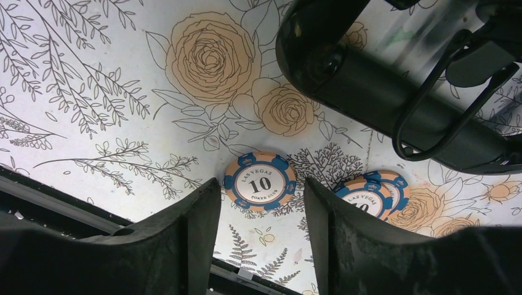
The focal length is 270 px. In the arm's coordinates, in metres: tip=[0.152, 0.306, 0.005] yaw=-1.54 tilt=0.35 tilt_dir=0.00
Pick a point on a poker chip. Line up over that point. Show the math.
Poker chip: pixel (260, 174)
Spot straight below the gripper: (262, 183)
Error right in the picture ≈ -0.001 m
Error up in the picture ≈ 0.008 m
Picture right, in the arm's axes = (cos(yaw), sin(yaw)) = (cos(-1.54), sin(-1.54)) = (0.031, -1.000)
Picture up, in the arm's axes = (-sin(yaw), cos(yaw)) = (1.000, 0.031)
Move = error right × picture right + error up × picture up = -0.001 × (0.031, -1.000) + 0.008 × (1.000, 0.031) = (0.008, 0.001) m
Target = tip + move = (0.152, 0.306) + (0.008, 0.001) = (0.160, 0.307) m
Distance to move = √(0.008² + 0.001²) = 0.008 m
Lined up to begin with (within 0.02 m)? 0.008 < 0.02, so yes
